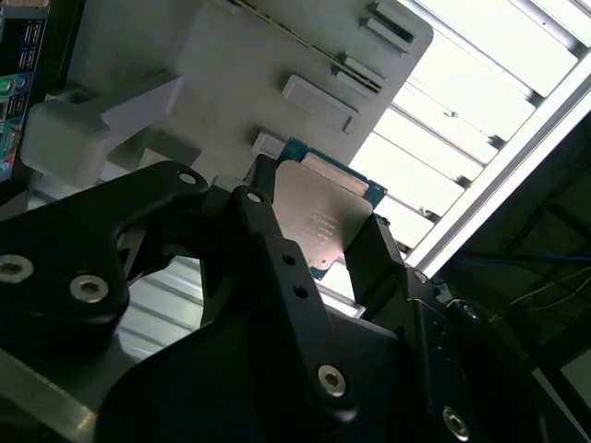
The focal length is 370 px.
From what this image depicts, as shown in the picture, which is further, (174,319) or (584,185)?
(584,185)

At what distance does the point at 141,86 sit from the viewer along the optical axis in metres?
0.216

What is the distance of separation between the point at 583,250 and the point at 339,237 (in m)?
1.487

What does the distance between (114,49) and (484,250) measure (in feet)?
4.265

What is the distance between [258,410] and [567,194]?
1.412 meters

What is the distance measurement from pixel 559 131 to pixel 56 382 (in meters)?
0.349

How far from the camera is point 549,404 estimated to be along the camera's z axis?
0.280ft

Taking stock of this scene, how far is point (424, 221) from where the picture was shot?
0.328 metres

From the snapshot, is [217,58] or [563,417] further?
[217,58]

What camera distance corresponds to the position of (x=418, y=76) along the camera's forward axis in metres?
0.269

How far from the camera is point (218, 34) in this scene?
9.90 inches

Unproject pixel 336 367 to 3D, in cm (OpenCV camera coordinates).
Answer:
(0.7, 2.6, 6.4)

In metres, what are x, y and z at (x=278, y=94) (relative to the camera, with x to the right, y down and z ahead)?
(-0.012, -0.092, 0.270)

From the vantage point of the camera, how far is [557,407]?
8.6cm

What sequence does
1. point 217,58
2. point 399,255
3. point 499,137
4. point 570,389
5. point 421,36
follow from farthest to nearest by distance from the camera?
point 570,389
point 499,137
point 217,58
point 421,36
point 399,255

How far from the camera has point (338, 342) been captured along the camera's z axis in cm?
6.9

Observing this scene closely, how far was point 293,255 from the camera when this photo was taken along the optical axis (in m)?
0.087

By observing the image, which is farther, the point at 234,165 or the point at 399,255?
the point at 234,165

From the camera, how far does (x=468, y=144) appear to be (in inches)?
11.59

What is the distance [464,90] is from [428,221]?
113mm

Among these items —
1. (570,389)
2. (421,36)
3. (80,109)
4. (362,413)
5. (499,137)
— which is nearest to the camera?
(362,413)

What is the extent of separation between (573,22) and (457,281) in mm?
1212

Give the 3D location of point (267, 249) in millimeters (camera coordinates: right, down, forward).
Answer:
(-6, 7, 84)
